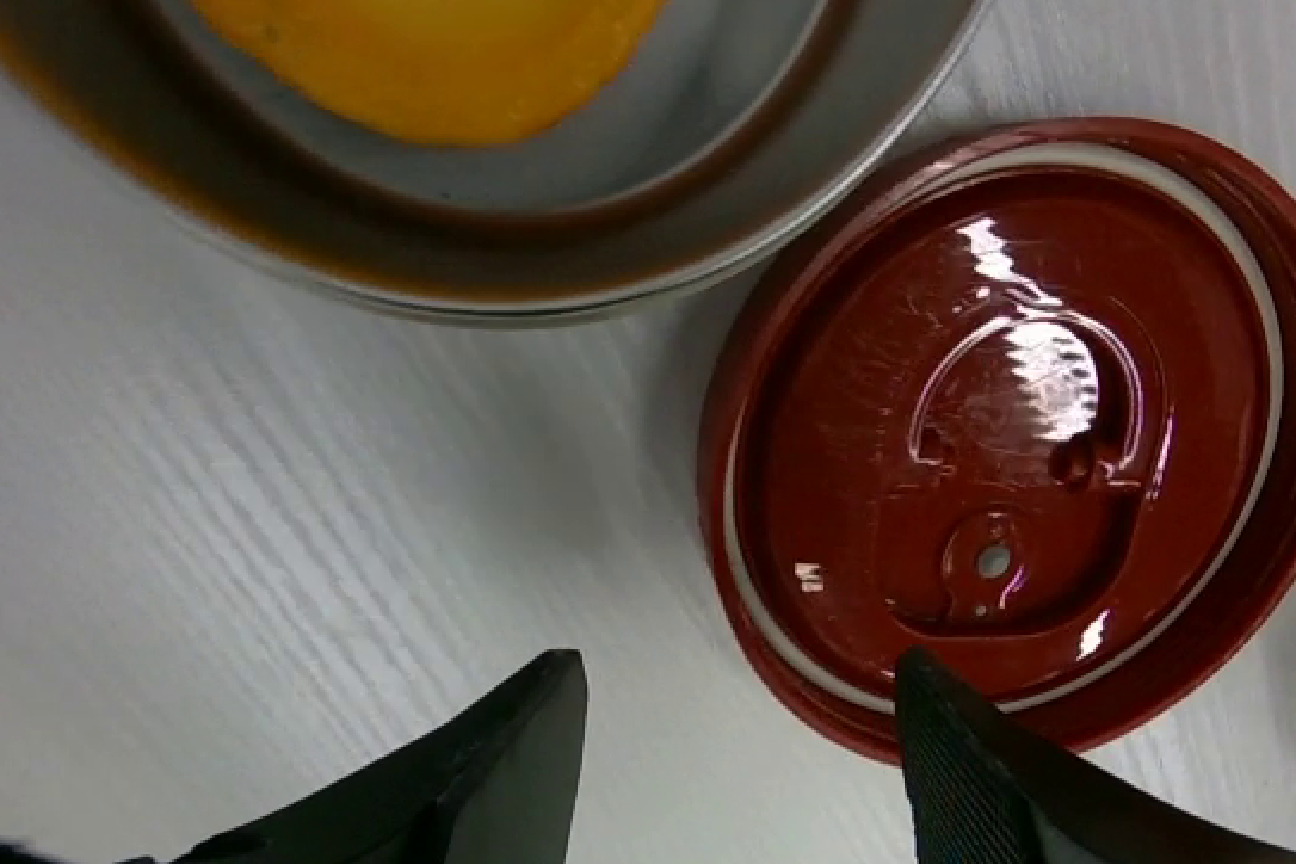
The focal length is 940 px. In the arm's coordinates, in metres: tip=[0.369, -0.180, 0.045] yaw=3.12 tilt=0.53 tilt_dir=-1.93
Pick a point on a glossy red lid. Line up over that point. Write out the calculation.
Glossy red lid: pixel (1008, 399)
Spot straight below the gripper: (707, 608)
Error right in the picture ~ 0.052 m
Error up in the picture ~ 0.037 m
Picture right, in the arm's axes = (cos(yaw), sin(yaw)) = (cos(3.12), sin(3.12)) = (-1.000, 0.022)
Picture up, in the arm's axes = (-sin(yaw), cos(yaw)) = (-0.022, -1.000)
Move = error right * picture right + error up * picture up = 0.052 * (-1.000, 0.022) + 0.037 * (-0.022, -1.000) = (-0.053, -0.036) m
New position = tip + move = (0.369, -0.180) + (-0.053, -0.036) = (0.316, -0.216) m
Distance to move = sqrt((-0.053)**2 + (-0.036)**2) = 0.064 m
Lined up before the move (within 0.02 m)? 0.064 >= 0.02, so no
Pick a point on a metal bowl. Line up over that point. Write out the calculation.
Metal bowl: pixel (769, 89)
Spot straight below the gripper: (707, 608)
Error right in the picture ~ 0.009 m
Error up in the picture ~ 0.085 m
Picture right, in the arm's axes = (cos(yaw), sin(yaw)) = (cos(3.12), sin(3.12)) = (-1.000, 0.022)
Picture up, in the arm's axes = (-sin(yaw), cos(yaw)) = (-0.022, -1.000)
Move = error right * picture right + error up * picture up = 0.009 * (-1.000, 0.022) + 0.085 * (-0.022, -1.000) = (-0.011, -0.085) m
New position = tip + move = (0.369, -0.180) + (-0.011, -0.085) = (0.358, -0.265) m
Distance to move = sqrt((-0.011)**2 + (-0.085)**2) = 0.086 m
Lined up before the move (within 0.02 m)? 0.086 >= 0.02, so no
